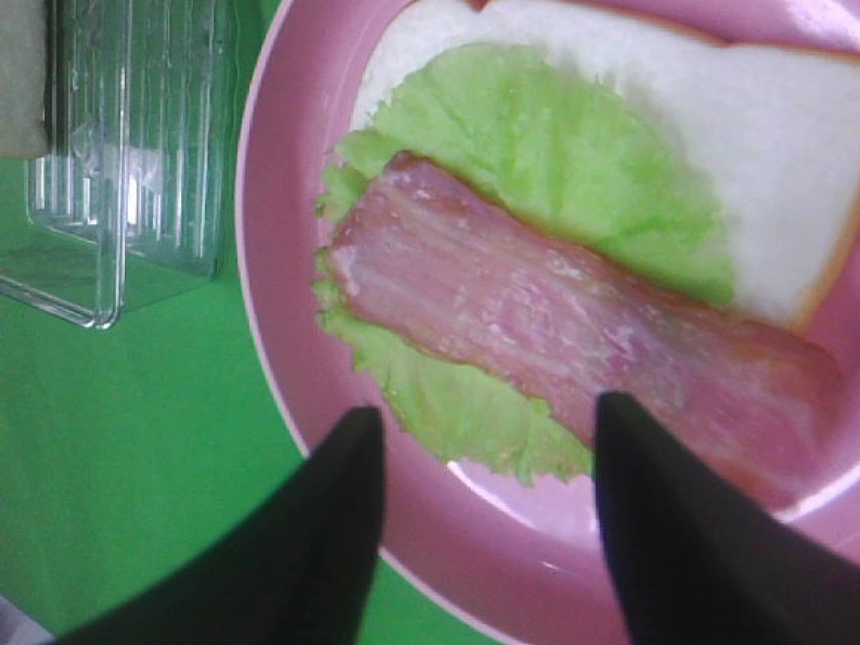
For the bread slice near (x=787, y=125), what's the left/right correction for the gripper? Report lengths in millimetres. Positive means right.
65

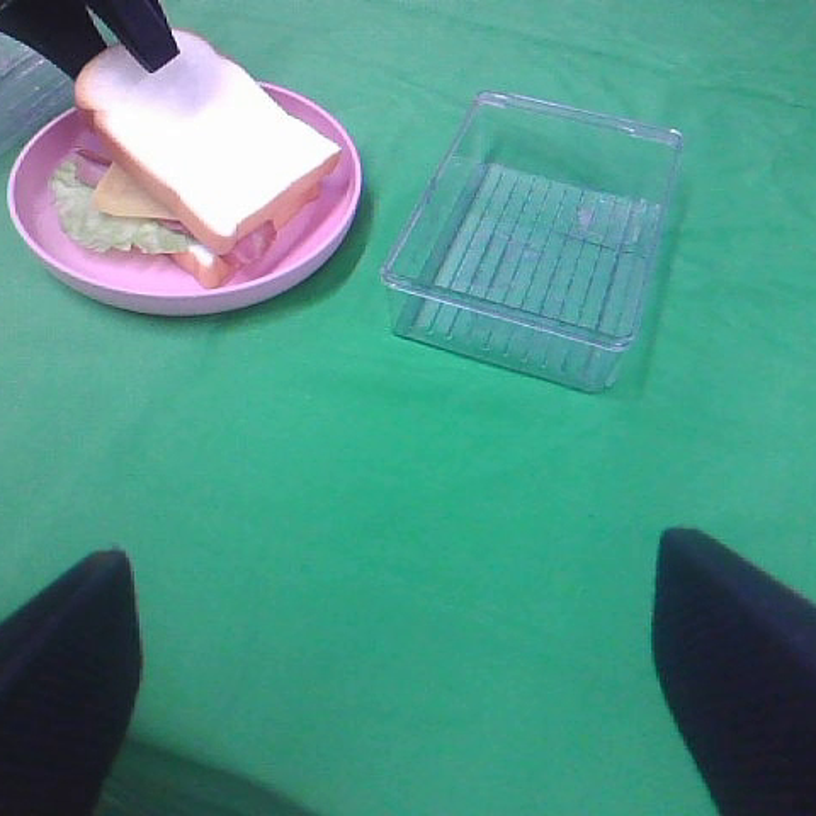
For the bread slice near (x=192, y=128), what's the left/right correction for the gripper? Report lengths in millimetres. Use signs: + is right.
-99

